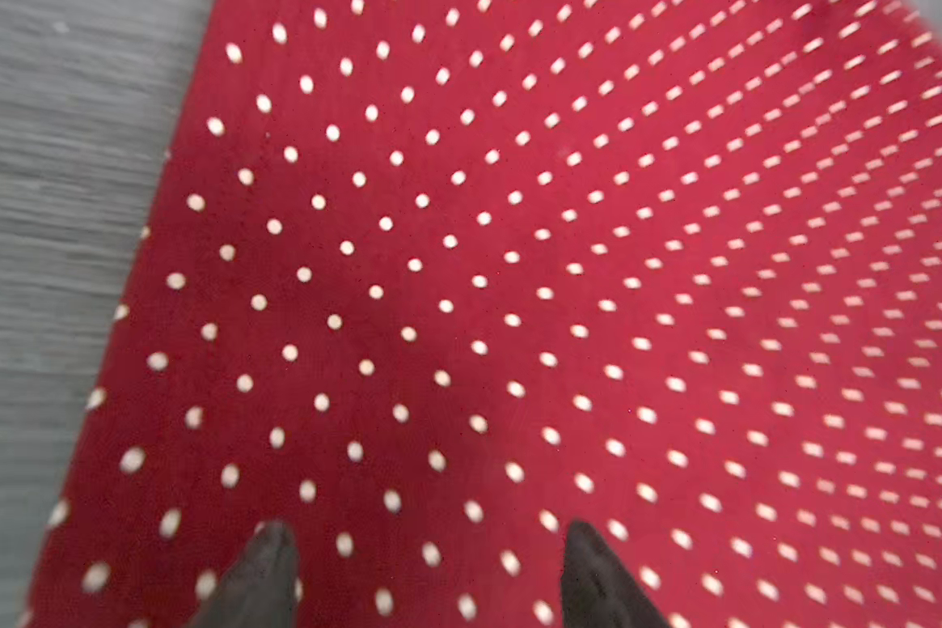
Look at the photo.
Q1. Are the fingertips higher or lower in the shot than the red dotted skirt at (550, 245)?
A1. Lower.

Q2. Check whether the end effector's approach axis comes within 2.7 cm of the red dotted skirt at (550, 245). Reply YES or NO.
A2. NO.

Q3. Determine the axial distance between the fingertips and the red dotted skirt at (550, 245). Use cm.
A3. 7.8

